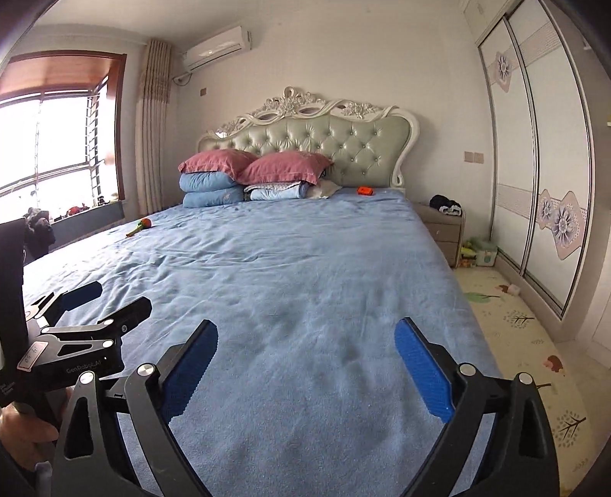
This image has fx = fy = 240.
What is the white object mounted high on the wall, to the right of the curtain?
It is an air conditioner.
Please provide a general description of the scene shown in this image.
The image shows a bedroom dominated by a large bed with a blue cover and an ornate, tufted headboard. A bright window stands on the left, and a wardrobe with decorated sliding doors is on the right. Black gripper arms with blue pads are visible in the foreground.
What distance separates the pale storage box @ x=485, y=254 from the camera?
1.53 m.
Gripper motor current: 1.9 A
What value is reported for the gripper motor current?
1.9 A
